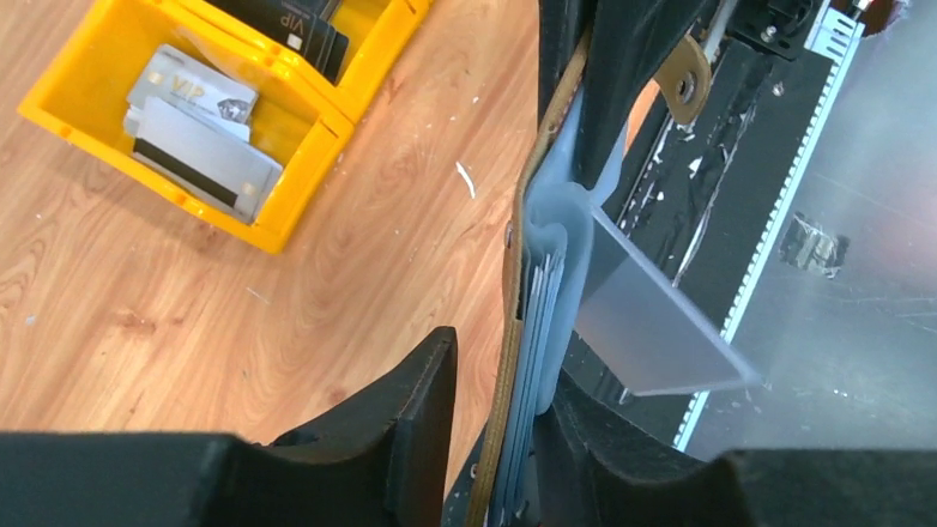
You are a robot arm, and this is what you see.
1. In this wrist-cam shot, is the yellow plastic three-compartment bin seen at (73, 104) on the left or the right side of the fingers? Reply in plain English.
In this image, the yellow plastic three-compartment bin seen at (73, 104) sits on the gripper's left.
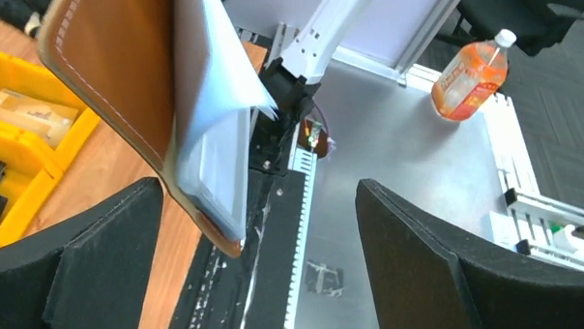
2. In this wrist-cam shot, is the brown leather seen at (104, 36) on the left or the right side of the fingers? Reply in plain English.
In this image, the brown leather seen at (104, 36) sits on the gripper's left.
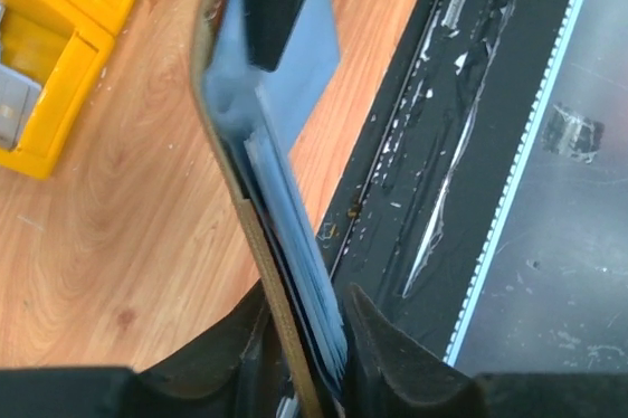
3. In this wrist-cam shot, is the yellow plastic three-compartment bin seen at (63, 22) on the left or the right side of the fingers? Reply in plain English.
In this image, the yellow plastic three-compartment bin seen at (63, 22) sits on the gripper's left.
